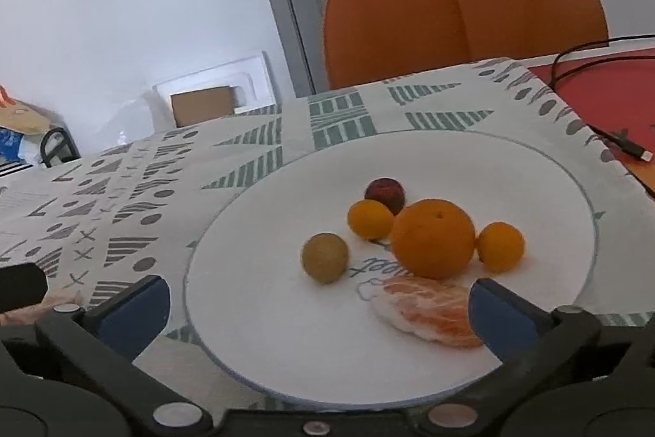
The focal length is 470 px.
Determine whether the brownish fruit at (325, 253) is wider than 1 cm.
yes
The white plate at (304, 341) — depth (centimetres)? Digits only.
20.9
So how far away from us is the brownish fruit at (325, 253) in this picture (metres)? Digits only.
0.242
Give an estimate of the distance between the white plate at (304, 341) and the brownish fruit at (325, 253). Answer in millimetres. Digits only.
50
